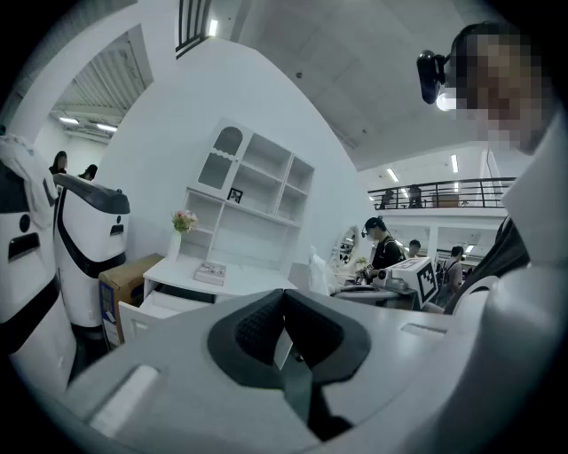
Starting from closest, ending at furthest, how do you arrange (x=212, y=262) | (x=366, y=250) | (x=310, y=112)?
(x=212, y=262), (x=310, y=112), (x=366, y=250)

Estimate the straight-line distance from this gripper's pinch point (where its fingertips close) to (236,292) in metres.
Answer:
0.727

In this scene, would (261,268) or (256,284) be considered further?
(261,268)

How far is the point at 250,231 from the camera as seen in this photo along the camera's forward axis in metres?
1.330

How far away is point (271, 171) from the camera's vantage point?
1.386 metres

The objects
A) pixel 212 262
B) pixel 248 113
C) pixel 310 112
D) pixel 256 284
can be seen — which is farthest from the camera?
pixel 310 112

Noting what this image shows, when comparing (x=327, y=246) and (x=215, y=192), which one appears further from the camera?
(x=327, y=246)

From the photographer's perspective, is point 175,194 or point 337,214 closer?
point 175,194

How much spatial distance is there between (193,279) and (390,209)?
6.078 metres

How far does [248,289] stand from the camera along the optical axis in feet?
2.572

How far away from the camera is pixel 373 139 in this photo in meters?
4.292

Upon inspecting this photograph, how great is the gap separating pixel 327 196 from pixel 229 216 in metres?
1.288

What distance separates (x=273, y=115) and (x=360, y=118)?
4.462 metres

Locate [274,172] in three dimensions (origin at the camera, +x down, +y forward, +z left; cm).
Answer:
(-58.5, 140.6, 10.7)

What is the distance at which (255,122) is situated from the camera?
1.289 metres

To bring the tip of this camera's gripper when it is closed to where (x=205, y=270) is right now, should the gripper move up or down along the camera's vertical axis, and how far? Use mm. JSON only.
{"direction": "down", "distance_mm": 228}

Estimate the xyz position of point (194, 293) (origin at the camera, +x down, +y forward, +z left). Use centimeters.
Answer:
(39.1, 63.0, 51.0)

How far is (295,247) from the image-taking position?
50.50 inches

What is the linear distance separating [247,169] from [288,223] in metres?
0.621

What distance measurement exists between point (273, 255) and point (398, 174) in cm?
666.8

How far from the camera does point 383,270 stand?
21.2 centimetres

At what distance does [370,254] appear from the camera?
242.3 cm

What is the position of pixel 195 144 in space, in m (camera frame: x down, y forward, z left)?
(-0.793, 1.052, 0.869)

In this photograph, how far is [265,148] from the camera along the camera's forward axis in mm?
1233

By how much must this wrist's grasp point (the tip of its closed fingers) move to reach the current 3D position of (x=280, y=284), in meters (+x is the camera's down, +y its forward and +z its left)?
(0.432, 0.941, 0.044)

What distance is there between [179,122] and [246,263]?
1641 millimetres

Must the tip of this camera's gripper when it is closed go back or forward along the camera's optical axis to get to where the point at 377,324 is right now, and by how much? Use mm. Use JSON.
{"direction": "back", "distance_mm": 63}
